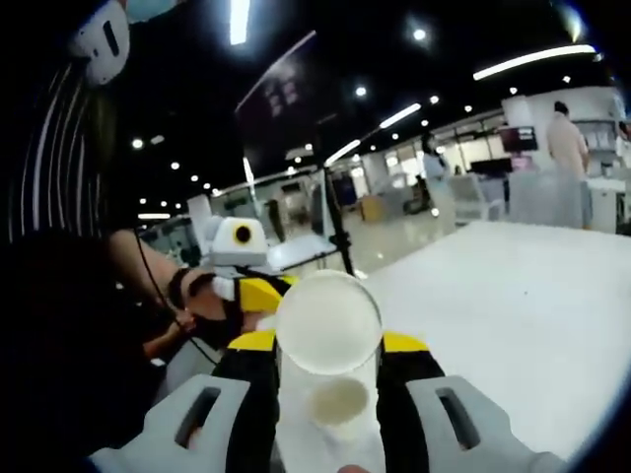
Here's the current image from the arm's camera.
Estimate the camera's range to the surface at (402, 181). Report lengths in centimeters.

570 centimeters.

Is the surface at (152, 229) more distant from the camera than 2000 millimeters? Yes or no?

Yes.

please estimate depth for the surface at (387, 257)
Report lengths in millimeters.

3103 millimeters.

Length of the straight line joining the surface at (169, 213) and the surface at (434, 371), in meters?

7.19 meters.

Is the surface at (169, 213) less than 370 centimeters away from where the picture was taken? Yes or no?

No.

